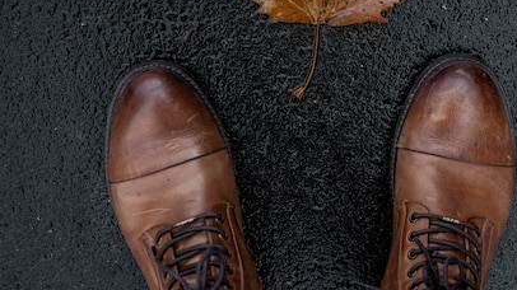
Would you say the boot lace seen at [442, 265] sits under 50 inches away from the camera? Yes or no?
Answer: yes
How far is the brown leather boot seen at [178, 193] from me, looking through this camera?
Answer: approx. 27.8 inches
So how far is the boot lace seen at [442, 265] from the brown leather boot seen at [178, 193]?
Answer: approx. 9.5 inches
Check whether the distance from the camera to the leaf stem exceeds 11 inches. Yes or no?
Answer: yes
